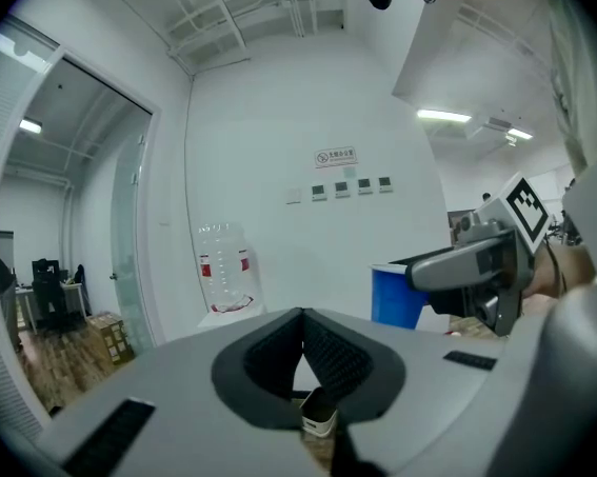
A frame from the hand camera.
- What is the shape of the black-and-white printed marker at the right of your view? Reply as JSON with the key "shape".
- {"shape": "square"}
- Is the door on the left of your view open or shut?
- It's open.
- From this vantage point, how far off is the cup near (395, 295)?
- The depth is 14 cm.
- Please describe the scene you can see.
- You are in a white-walled office, with a large clear water bottle by the wall and a row of switches or panels beneath a small red-and-white sign. To the right, a metallic gripper is by a blue cup, near a black-and-white printed marker. On the left, an open doorway leads to a room with a dark office chair, a desk and a cardboard box on a wood-look floor.
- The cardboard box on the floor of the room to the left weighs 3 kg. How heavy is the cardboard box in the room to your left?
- 3 kg
